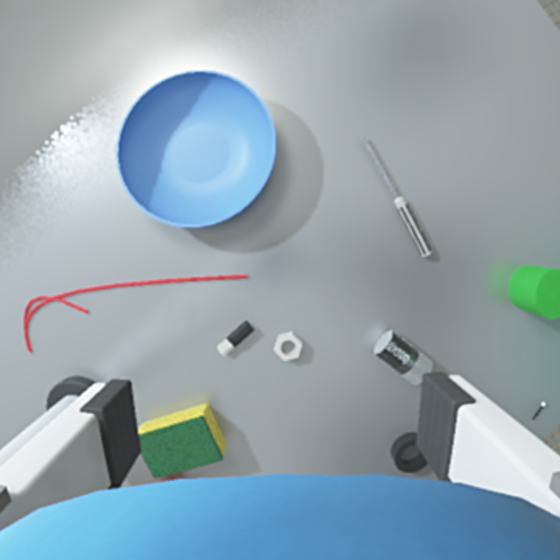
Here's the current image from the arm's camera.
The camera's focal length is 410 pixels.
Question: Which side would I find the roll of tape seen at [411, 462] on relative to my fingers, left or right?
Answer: Right.

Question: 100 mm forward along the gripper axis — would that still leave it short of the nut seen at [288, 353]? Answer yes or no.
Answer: Yes.

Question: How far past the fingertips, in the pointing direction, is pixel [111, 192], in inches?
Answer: 12.3 in.

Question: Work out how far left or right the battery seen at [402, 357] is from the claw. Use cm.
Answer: Right: 13.2 cm.

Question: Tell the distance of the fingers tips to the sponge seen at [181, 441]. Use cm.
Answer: 33.2 cm.

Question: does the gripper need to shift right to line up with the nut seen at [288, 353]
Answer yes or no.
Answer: Yes.

